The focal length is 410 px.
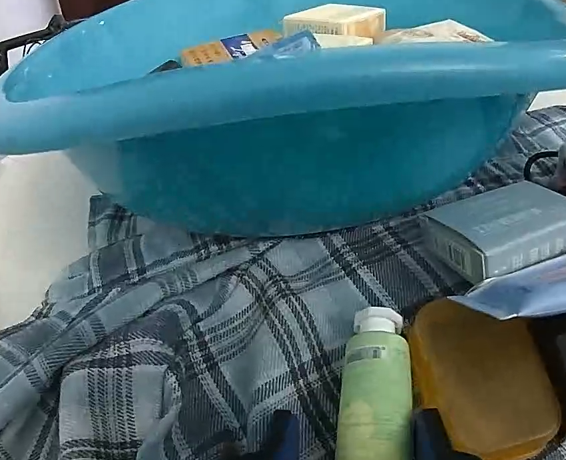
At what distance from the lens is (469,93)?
0.08 m

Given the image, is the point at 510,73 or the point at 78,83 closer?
the point at 510,73

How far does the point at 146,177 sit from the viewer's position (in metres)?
0.14

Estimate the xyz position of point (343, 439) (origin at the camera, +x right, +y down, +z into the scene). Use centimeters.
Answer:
(1.6, 5.7, 10.1)

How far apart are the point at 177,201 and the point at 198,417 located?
78 mm

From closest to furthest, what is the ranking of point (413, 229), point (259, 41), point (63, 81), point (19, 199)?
point (413, 229) < point (63, 81) < point (19, 199) < point (259, 41)

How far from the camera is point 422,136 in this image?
0.13 m

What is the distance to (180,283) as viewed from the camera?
16.3 cm

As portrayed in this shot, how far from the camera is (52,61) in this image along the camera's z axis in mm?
223

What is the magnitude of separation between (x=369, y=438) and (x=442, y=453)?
24 millimetres

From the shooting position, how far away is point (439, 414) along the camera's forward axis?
0.315 feet

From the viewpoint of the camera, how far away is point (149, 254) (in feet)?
0.63

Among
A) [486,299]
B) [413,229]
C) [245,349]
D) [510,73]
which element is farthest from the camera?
[413,229]

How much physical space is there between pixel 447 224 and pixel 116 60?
263 mm

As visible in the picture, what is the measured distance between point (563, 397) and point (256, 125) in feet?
0.40

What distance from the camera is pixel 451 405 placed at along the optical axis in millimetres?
105

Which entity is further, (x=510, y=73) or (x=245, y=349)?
(x=245, y=349)

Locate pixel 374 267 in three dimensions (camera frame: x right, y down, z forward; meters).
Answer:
(0.039, 0.015, 0.171)

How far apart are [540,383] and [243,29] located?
0.35 meters

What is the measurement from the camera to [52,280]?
19.9 cm

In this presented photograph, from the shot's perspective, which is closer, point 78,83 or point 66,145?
point 66,145

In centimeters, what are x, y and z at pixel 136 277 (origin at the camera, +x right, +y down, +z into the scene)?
(-6.9, 1.9, 18.2)

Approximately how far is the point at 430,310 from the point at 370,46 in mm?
88
